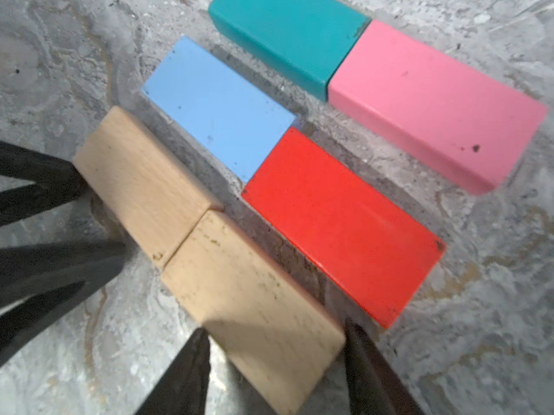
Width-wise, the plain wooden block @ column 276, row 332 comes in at 0.033 m.
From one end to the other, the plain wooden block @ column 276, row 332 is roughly 0.064 m.
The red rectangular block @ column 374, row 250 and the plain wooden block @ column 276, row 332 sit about 0.044 m from each other.
